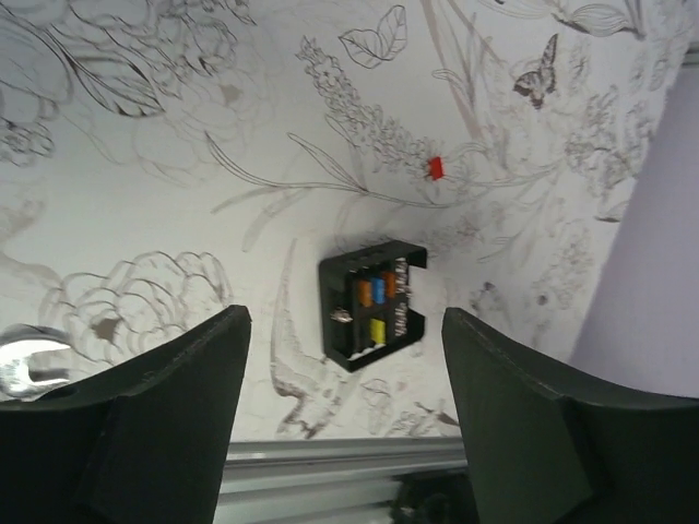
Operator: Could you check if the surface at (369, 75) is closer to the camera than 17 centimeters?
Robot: nope
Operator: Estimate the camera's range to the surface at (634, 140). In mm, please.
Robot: The surface at (634, 140) sits about 639 millimeters away.
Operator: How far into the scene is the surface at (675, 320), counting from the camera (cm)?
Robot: 65.6 centimeters, roughly.
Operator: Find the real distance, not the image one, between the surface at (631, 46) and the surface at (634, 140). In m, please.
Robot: It's about 0.140 meters.
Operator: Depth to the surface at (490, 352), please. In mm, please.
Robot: 100 millimeters or so.
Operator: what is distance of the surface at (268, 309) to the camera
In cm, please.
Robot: About 30.8 centimeters.
